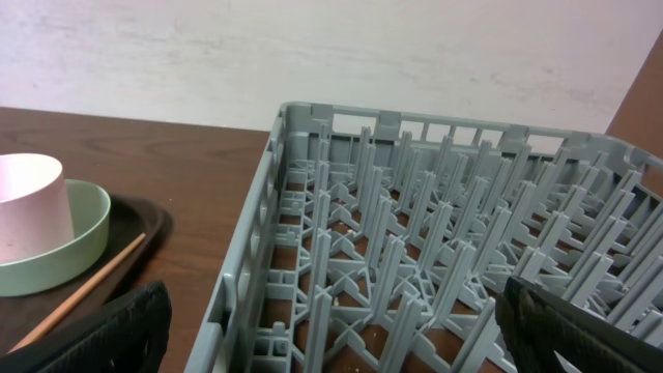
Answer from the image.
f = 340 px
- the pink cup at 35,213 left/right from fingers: left by 21.8 centimeters
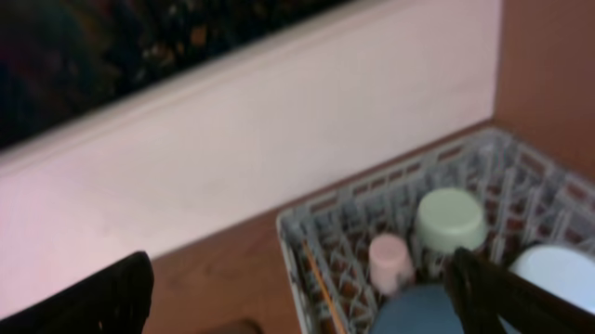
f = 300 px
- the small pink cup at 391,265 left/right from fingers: right by 14.6 centimeters
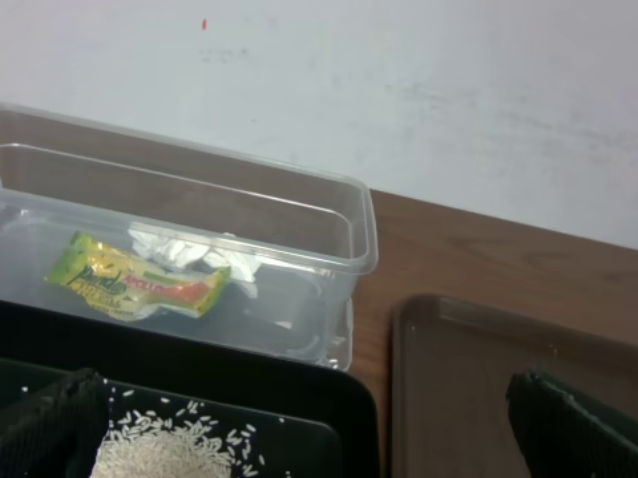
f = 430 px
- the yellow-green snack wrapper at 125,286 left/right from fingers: left by 11.9 centimeters
